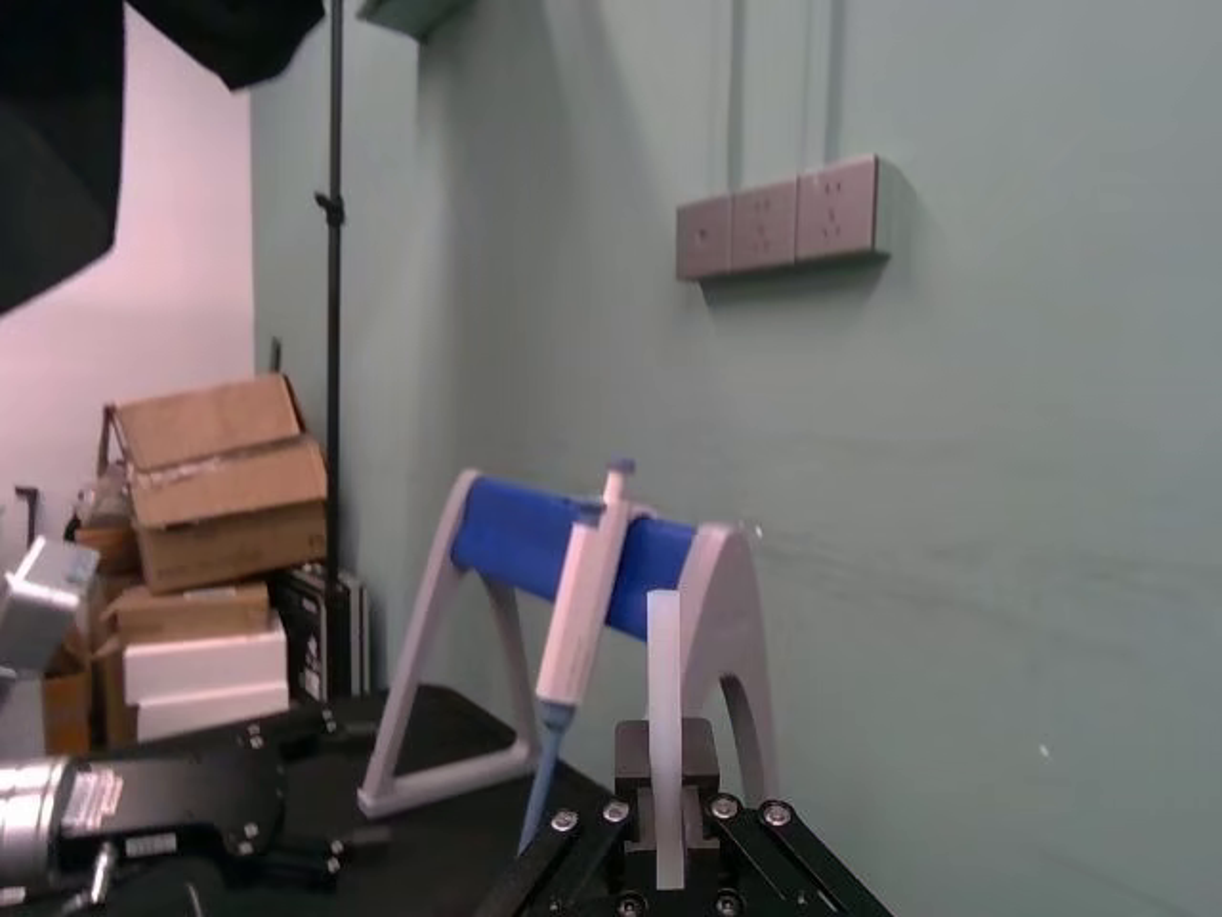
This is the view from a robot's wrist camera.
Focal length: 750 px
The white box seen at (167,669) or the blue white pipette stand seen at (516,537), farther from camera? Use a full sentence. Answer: Of the pair the white box seen at (167,669) and the blue white pipette stand seen at (516,537), the one farther out is the white box.
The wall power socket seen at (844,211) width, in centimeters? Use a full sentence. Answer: The wall power socket seen at (844,211) is approximately 8.8 centimetres in width.
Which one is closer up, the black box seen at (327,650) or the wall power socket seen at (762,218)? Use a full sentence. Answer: Between the black box seen at (327,650) and the wall power socket seen at (762,218), the one more in the foreground is the wall power socket.
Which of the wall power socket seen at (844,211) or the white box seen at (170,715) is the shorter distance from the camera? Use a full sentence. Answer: In the depth comparison of the wall power socket seen at (844,211) and the white box seen at (170,715), the closer one is the wall power socket.
